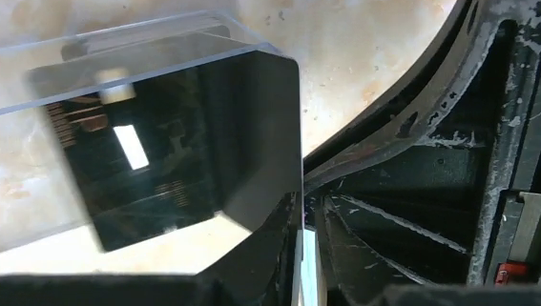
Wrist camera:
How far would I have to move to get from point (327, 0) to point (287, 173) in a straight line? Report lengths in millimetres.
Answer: It comes to 97mm.
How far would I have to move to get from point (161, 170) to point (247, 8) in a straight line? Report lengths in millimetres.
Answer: It comes to 90mm.
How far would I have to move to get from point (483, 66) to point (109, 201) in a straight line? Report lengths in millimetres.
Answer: It comes to 182mm.
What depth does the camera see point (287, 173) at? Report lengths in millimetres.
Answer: Maybe 154mm.
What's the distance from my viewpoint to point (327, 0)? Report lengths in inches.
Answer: Looks like 7.9in.
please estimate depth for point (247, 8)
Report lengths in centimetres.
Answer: Maybe 18.8cm.
